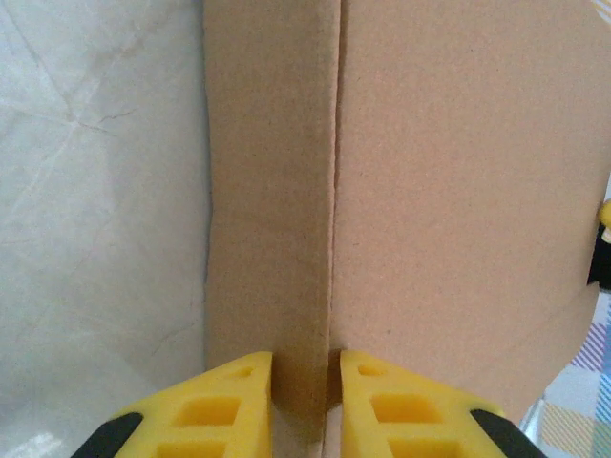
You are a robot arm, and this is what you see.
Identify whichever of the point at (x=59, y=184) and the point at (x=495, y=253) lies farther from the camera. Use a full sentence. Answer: Between the point at (x=495, y=253) and the point at (x=59, y=184), the one that lies farther from the camera is the point at (x=495, y=253).
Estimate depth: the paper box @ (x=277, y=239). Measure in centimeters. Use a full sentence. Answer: The paper box @ (x=277, y=239) has a depth from the camera of 8.7 centimetres.
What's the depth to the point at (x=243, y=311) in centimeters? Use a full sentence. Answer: In camera coordinates, the point at (x=243, y=311) has a depth of 10.0 centimetres.
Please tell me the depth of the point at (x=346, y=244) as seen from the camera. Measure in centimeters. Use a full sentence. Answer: The distance between the lens and the point at (x=346, y=244) is 8.2 centimetres.
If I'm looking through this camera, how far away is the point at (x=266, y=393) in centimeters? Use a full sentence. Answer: In camera coordinates, the point at (x=266, y=393) has a depth of 7.1 centimetres.
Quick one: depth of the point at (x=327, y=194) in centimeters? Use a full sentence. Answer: The z-distance from the camera to the point at (x=327, y=194) is 7.6 centimetres.
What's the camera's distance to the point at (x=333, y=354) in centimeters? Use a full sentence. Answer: Looking through the camera, the point at (x=333, y=354) is about 8.4 centimetres away.
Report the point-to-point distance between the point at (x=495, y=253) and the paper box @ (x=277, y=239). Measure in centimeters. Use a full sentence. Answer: The segment joining the point at (x=495, y=253) and the paper box @ (x=277, y=239) has a length of 9.9 centimetres.
